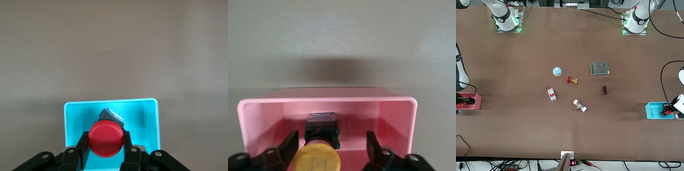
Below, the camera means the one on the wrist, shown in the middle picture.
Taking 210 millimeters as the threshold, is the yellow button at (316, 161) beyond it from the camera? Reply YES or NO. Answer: NO.
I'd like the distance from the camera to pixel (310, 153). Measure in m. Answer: About 0.105 meters.
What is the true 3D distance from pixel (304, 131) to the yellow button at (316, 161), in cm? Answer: About 8.6 centimeters.
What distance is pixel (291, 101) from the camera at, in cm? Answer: About 10.8 centimeters.
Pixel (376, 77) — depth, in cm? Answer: About 18.0 centimeters.
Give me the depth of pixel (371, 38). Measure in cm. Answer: About 16.9 centimeters.
